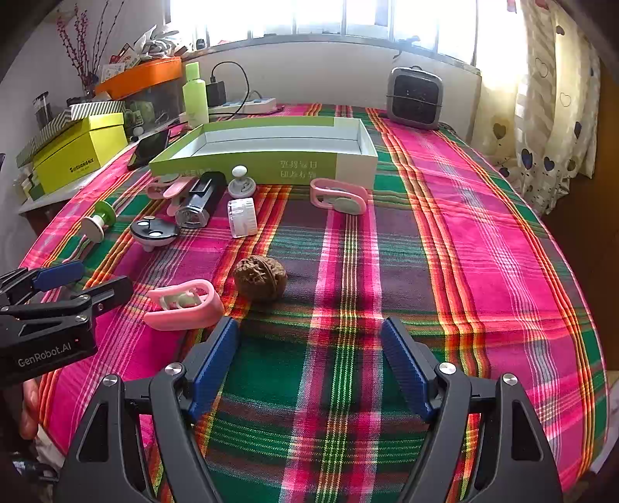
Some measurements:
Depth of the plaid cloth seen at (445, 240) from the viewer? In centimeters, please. 16.9 cm.
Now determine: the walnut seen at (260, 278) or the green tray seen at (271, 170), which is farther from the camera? The green tray.
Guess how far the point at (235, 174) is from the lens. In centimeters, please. 18.6 cm.
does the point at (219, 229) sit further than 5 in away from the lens Yes.
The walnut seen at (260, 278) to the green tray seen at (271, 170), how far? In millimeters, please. 130 mm.
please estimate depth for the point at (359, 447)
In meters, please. 0.079 m.
